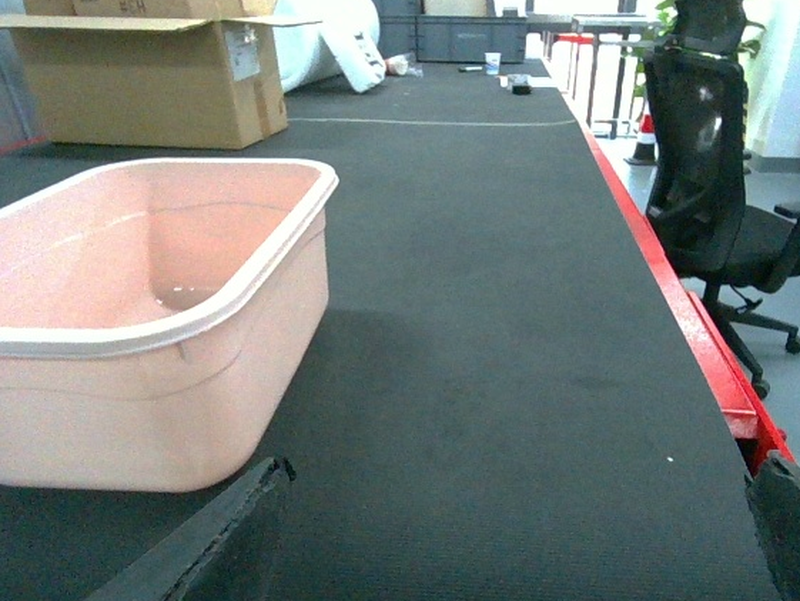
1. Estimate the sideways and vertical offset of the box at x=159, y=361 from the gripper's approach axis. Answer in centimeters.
Left: 17.0 centimeters; down: 8.5 centimeters.
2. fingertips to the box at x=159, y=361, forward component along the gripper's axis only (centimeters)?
About 17.0 centimeters.
